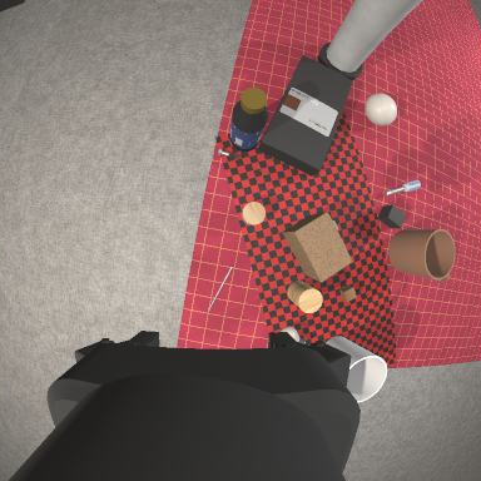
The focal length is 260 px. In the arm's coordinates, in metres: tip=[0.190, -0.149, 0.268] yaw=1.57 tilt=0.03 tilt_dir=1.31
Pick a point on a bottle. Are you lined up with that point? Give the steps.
Bottle: pixel (248, 119)
Going straight down, the gripper lands at: (219, 274)
Error right in the image: about 0.038 m
Error up in the image: about 0.203 m
Image right, in the arm's axes = (cos(yaw), sin(yaw)) = (cos(1.57), sin(1.57)) = (0.001, 1.000)
Image up, in the arm's axes = (-sin(yaw), cos(yaw)) = (-1.000, 0.001)
Move = error right * image right + error up * image up = 0.038 * (0.001, 1.000) + 0.203 * (-1.000, 0.001) = (-0.203, 0.038) m
Goal = tip + move = (0.190, -0.149) + (-0.203, 0.038) = (-0.013, -0.111) m
Distance to move = sqrt((-0.203)^2 + 0.038^2) = 0.207 m
Lined up (within 0.02 m)? 0.207 >= 0.02, so no
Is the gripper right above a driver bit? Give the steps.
Driver bit: pixel (221, 288)
Going straight down, the gripper lands at: (219, 274)
Error right in the image: about 0.002 m
Error up in the image: about -0.022 m
Image right, in the arm's axes = (cos(yaw), sin(yaw)) = (cos(1.57), sin(1.57)) = (0.001, 1.000)
Image up, in the arm's axes = (-sin(yaw), cos(yaw)) = (-1.000, 0.001)
Move = error right * image right + error up * image up = 0.002 * (0.001, 1.000) + (-0.022) * (-1.000, 0.001) = (0.022, 0.002) m
Goal = tip + move = (0.190, -0.149) + (0.022, 0.002) = (0.212, -0.147) m
Distance to move = sqrt(0.022^2 + 0.002^2) = 0.022 m
Lined up (within 0.02 m)? 0.022 >= 0.02, so no
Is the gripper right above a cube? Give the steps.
Cube: pixel (347, 293)
Going straight down, the gripper lands at: (219, 274)
Error right in the image: about 0.210 m
Error up in the image: about -0.035 m
Image right, in the arm's axes = (cos(yaw), sin(yaw)) = (cos(1.57), sin(1.57)) = (0.001, 1.000)
Image up, in the arm's axes = (-sin(yaw), cos(yaw)) = (-1.000, 0.001)
Move = error right * image right + error up * image up = 0.210 * (0.001, 1.000) + (-0.035) * (-1.000, 0.001) = (0.035, 0.210) m
Goal = tip + move = (0.190, -0.149) + (0.035, 0.210) = (0.225, 0.061) m
Distance to move = sqrt(0.035^2 + 0.210^2) = 0.213 m
Lined up (within 0.02 m)? 0.213 >= 0.02, so no
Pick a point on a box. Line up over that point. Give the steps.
Box: pixel (317, 246)
Going straight down, the gripper lands at: (219, 274)
Error right in the image: about 0.131 m
Error up in the image: about 0.047 m
Image right, in the arm's axes = (cos(yaw), sin(yaw)) = (cos(1.57), sin(1.57)) = (0.001, 1.000)
Image up, in the arm's axes = (-sin(yaw), cos(yaw)) = (-1.000, 0.001)
Move = error right * image right + error up * image up = 0.131 * (0.001, 1.000) + 0.047 * (-1.000, 0.001) = (-0.047, 0.131) m
Goal = tip + move = (0.190, -0.149) + (-0.047, 0.131) = (0.143, -0.018) m
Distance to move = sqrt((-0.047)^2 + 0.131^2) = 0.139 m
Lined up before the move (within 0.02 m)? 0.139 >= 0.02, so no
